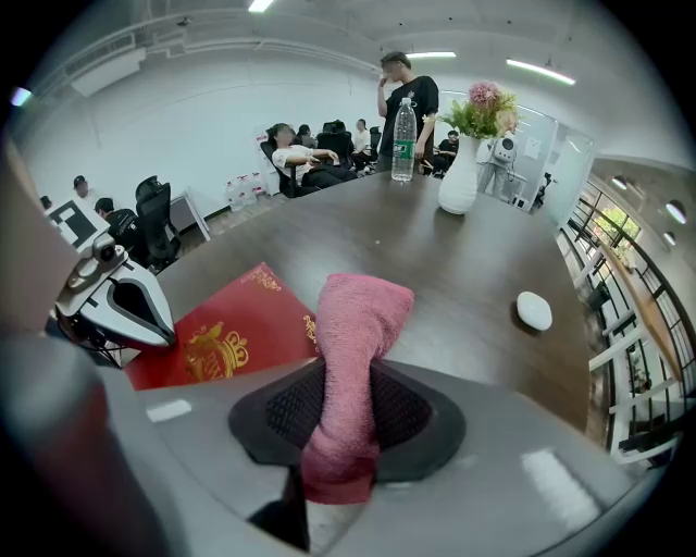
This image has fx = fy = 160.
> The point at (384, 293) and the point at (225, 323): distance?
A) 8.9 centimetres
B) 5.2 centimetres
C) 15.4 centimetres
C
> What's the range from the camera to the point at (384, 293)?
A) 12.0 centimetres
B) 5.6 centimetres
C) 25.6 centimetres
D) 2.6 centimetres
A
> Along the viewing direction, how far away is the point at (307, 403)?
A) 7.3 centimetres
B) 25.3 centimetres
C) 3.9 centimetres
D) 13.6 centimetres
A
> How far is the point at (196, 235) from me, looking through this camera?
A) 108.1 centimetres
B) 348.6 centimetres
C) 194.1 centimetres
C
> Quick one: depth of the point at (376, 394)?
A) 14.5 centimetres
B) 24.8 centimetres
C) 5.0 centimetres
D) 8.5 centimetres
D
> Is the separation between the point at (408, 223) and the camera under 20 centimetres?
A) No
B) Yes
A
